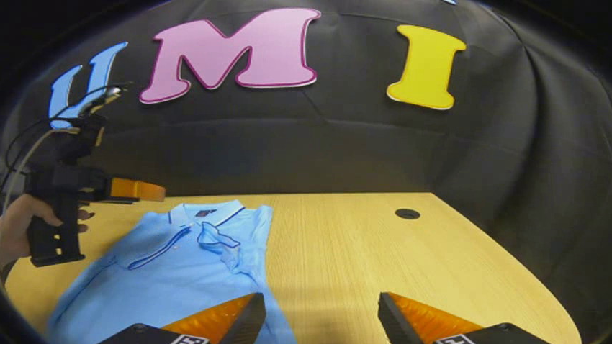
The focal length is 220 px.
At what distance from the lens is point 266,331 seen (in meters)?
0.164

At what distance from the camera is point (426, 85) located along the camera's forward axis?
406 millimetres

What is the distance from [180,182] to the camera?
21.90 inches

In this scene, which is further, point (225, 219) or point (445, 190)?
point (445, 190)

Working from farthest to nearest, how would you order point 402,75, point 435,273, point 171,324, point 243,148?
point 243,148 → point 402,75 → point 435,273 → point 171,324

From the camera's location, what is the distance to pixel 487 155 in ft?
1.597

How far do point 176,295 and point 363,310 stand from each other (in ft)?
0.806

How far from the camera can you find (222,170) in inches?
21.42

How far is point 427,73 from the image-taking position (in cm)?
38.6

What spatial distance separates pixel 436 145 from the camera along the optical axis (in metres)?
0.504

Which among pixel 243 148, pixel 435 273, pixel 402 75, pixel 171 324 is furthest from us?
pixel 243 148

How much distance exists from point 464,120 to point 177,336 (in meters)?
0.670

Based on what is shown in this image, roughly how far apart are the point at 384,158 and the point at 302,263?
0.372 meters

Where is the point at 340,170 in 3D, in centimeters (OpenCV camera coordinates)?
(8.6, -0.4, 55.3)

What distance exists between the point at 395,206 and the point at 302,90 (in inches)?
14.77

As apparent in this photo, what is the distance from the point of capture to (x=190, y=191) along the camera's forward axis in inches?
22.69

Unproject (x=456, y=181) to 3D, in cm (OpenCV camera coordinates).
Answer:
(45.4, 0.5, 54.4)

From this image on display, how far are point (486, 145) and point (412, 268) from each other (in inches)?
20.36

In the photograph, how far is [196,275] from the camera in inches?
9.99

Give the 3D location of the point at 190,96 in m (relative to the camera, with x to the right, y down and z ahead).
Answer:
(-0.262, -0.215, 0.410)

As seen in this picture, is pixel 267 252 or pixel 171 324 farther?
pixel 267 252

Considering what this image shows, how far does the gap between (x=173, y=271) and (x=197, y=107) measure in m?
0.386

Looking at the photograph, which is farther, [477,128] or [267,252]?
[477,128]
